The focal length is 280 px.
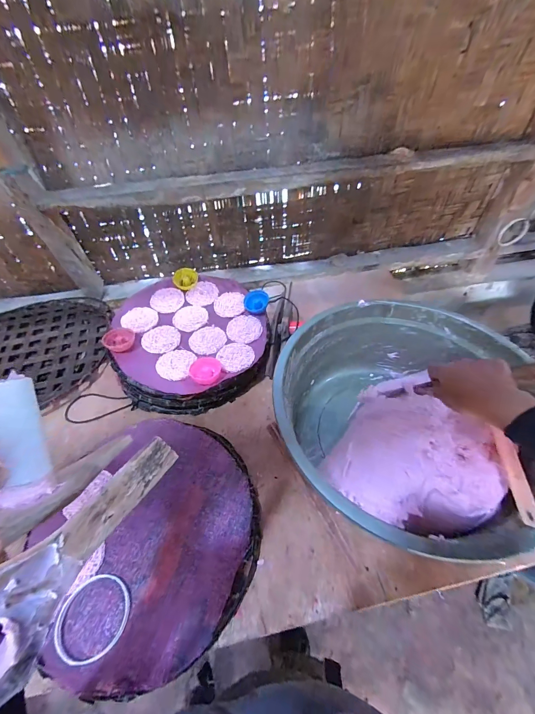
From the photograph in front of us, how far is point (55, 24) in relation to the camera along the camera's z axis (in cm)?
54.6

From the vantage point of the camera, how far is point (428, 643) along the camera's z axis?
935 millimetres

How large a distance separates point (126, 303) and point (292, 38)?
67.3 cm

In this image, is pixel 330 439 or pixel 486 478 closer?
pixel 486 478

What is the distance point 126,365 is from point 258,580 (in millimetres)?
439

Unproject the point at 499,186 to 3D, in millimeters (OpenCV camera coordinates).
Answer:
(692, -509, 849)

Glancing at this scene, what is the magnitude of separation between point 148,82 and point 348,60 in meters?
0.442

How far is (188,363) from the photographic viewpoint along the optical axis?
0.580 m

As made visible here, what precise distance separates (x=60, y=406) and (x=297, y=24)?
3.056ft

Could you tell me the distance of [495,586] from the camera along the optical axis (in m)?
1.007

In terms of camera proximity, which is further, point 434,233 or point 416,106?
point 434,233

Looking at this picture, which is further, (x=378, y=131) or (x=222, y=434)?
(x=378, y=131)

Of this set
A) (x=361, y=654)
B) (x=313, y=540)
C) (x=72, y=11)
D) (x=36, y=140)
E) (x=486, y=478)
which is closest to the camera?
(x=486, y=478)

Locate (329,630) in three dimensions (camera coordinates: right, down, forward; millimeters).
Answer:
(209, 917, 955)

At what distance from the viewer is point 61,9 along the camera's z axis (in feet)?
1.751

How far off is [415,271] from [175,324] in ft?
2.926

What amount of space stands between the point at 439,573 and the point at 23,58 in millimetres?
1173

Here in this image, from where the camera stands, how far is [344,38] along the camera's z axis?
0.599m

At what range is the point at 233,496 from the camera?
476 millimetres

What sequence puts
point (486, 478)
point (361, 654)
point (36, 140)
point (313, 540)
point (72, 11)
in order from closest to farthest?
point (486, 478)
point (313, 540)
point (72, 11)
point (36, 140)
point (361, 654)

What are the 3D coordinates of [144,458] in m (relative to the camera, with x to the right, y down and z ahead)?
(-0.092, 0.076, 0.213)

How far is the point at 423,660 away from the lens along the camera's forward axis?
35.79 inches

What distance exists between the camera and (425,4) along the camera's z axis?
0.573 meters
